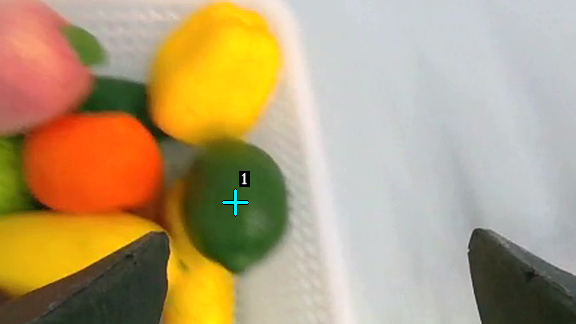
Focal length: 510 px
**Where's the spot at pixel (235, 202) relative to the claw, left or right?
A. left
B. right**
A. left

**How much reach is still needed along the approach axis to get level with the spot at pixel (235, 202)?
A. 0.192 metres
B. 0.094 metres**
B. 0.094 metres

